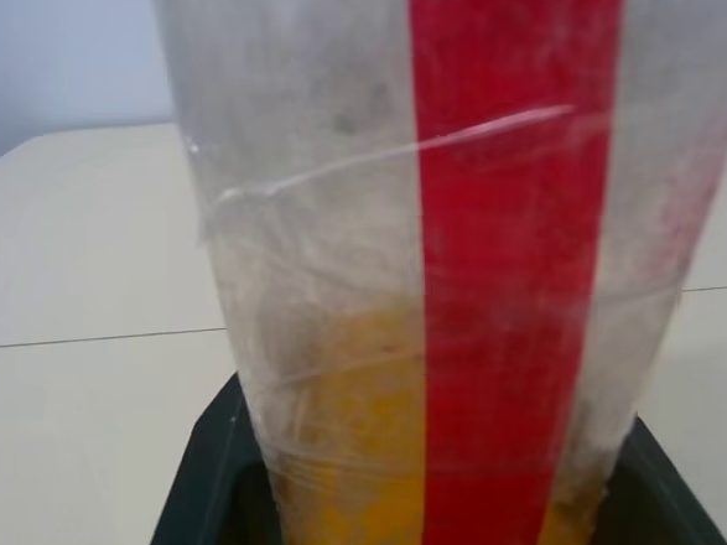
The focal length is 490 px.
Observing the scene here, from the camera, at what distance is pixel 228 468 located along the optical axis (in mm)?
60

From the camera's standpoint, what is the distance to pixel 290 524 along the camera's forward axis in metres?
0.066

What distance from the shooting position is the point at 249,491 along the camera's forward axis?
61mm

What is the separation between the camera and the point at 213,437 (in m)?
0.067

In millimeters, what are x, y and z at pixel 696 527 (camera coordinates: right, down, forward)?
(42, 32, 61)

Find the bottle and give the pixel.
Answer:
[460,289]

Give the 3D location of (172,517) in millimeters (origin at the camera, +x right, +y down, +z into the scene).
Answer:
(-22, 28, 56)

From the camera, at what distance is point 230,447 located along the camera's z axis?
0.063 metres

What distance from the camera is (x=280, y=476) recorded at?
0.063 metres

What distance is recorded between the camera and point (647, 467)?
66 mm

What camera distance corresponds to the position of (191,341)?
0.666 ft
